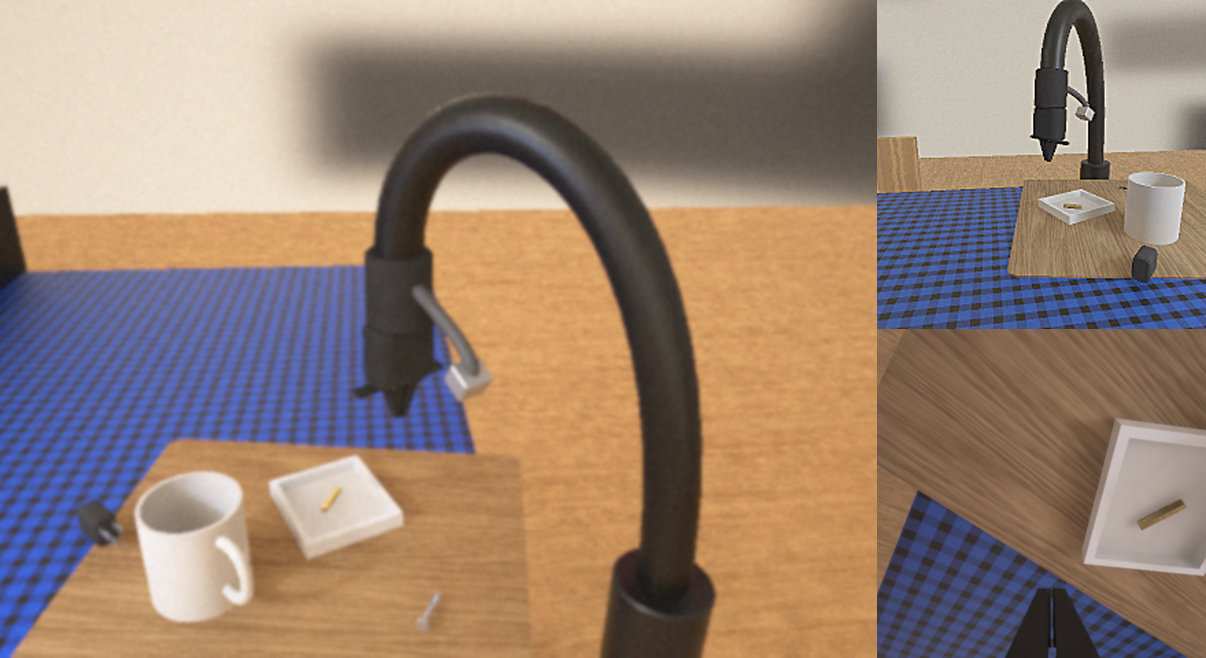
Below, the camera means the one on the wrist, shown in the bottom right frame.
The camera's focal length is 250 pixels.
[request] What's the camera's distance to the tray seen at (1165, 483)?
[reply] 18.2 centimetres
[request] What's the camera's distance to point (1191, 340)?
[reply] 14.0 centimetres
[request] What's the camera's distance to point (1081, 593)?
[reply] 25.4 centimetres
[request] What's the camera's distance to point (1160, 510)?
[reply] 18.9 centimetres
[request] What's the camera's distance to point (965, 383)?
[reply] 15.6 centimetres
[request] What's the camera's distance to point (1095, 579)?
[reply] 23.9 centimetres
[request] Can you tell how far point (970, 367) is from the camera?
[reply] 15.2 centimetres
